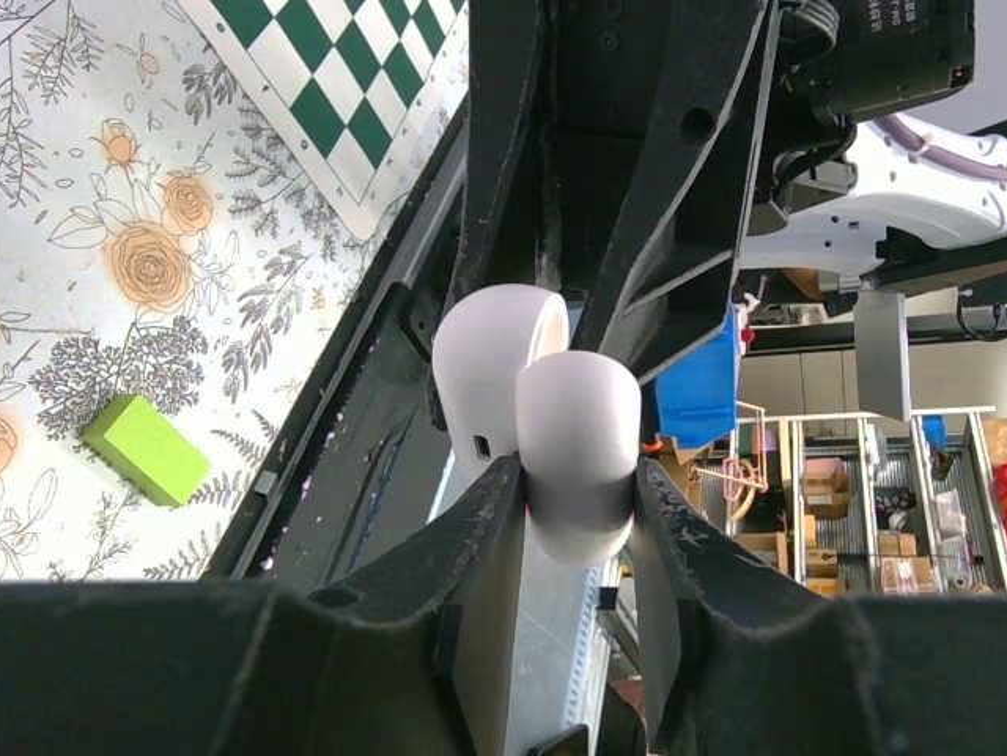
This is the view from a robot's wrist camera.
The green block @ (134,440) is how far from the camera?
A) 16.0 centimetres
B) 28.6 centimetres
B)
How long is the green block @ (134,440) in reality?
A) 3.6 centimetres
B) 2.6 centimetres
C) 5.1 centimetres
C)
